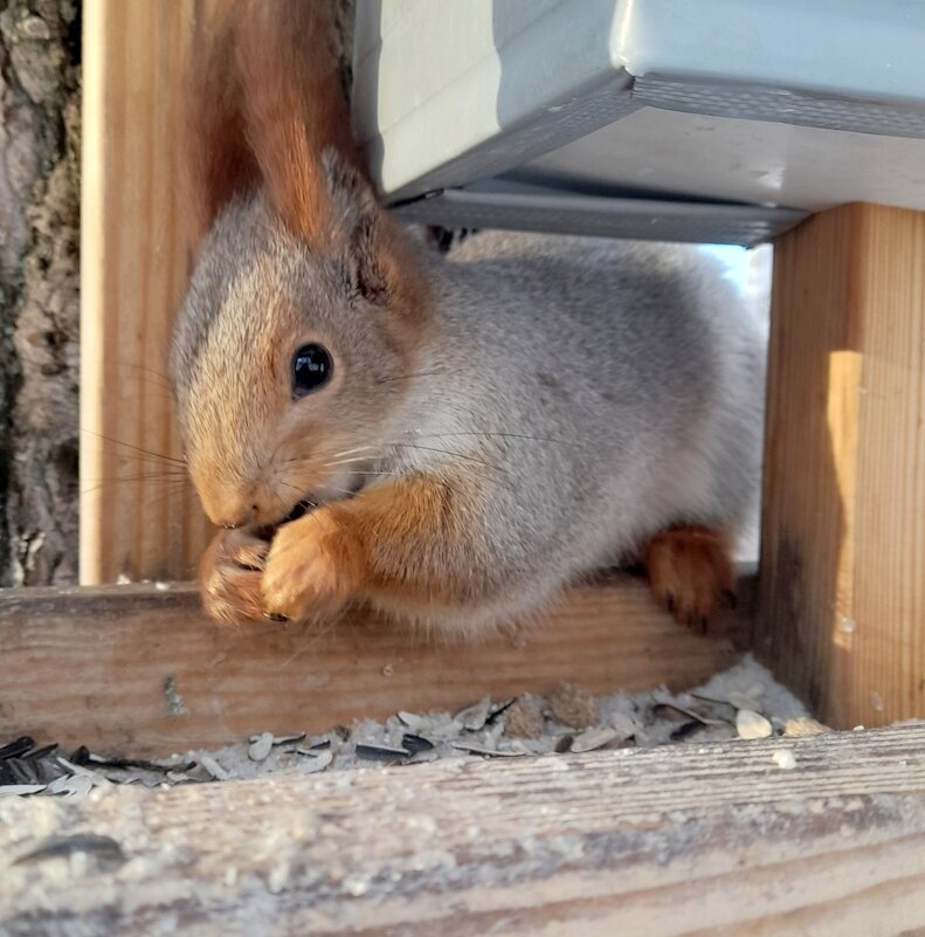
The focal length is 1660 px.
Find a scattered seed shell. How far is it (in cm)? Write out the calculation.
Position in the image: (485, 751)
Edges: (450, 745), (525, 753)
Apparent size = √((525 − 450)² + (753 − 745)²) = 75 px
Physical size ≈ 1.3 cm
Distance = focal length × physical size / apparent size = 1660 × 1.3 / 75 = 28.8 cm
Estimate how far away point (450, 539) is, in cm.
30.3
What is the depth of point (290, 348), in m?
0.288
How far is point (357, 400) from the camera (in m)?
0.297
